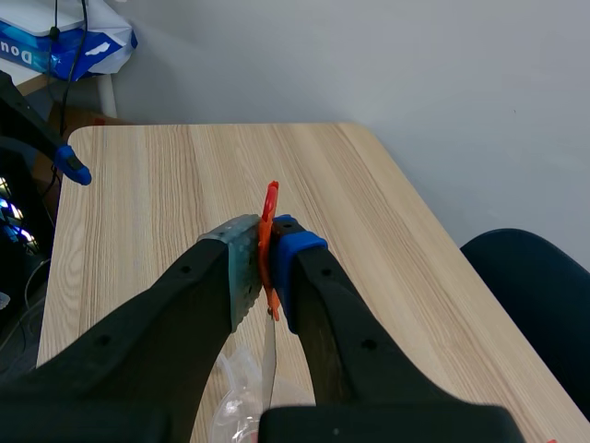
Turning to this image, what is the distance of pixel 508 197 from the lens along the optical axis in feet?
2.660

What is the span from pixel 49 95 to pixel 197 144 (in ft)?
1.673

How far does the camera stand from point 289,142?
71.0 cm

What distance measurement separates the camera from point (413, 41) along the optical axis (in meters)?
0.667

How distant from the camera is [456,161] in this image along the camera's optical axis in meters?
0.790

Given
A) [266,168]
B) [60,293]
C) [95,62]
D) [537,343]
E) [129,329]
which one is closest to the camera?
[129,329]

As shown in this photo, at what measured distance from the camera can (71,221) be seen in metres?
0.488

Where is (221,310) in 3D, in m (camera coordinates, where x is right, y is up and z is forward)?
(-0.022, -0.026, 0.101)

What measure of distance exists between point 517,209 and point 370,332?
2.947 feet

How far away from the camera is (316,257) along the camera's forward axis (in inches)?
3.88

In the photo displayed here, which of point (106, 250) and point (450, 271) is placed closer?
point (106, 250)

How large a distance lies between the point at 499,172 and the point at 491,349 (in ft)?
1.470

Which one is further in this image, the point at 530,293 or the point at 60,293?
the point at 530,293

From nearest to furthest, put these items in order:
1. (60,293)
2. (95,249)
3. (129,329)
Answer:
(129,329), (60,293), (95,249)

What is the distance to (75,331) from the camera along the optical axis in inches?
15.35

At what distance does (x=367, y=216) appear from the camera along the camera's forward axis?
0.607 meters

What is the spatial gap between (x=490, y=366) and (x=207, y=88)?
0.778 m

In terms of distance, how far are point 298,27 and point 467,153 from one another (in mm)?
440

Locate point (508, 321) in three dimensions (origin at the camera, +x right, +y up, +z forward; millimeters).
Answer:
(298, -146, 512)

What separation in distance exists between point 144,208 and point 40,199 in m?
0.669

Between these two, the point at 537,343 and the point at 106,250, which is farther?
the point at 537,343

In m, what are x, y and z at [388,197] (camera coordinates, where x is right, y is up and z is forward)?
(0.158, 0.039, 0.650)

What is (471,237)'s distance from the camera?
35.73 inches
